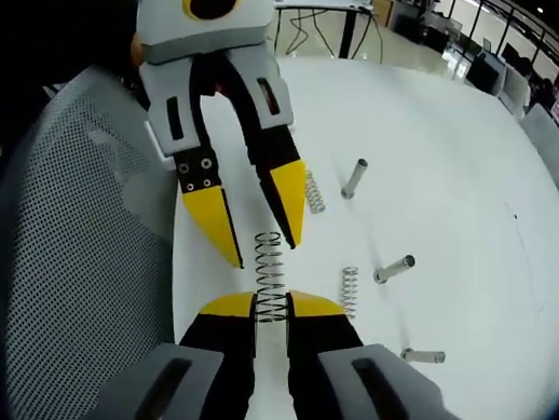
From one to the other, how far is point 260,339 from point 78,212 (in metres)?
0.204

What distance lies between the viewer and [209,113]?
1.106ft

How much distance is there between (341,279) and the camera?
0.221 m

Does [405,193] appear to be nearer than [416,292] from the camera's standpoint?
No

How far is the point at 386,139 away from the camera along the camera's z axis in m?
0.330

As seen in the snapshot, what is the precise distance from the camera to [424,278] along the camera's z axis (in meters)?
0.222

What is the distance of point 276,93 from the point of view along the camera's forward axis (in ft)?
0.404

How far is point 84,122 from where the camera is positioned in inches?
6.01

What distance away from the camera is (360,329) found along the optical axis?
0.195 meters

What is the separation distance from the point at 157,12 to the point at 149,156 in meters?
0.215

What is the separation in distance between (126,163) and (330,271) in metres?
0.251

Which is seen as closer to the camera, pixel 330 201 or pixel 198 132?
pixel 198 132

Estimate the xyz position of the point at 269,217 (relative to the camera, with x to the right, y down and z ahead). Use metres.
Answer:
(-0.011, 0.008, 0.251)

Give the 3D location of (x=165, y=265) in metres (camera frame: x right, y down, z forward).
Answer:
(-0.134, 0.068, 0.244)

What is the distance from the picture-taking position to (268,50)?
0.390 feet

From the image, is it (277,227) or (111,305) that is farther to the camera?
(277,227)

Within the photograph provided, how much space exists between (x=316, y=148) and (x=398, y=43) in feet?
14.190

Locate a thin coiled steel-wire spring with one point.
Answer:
(270, 268)
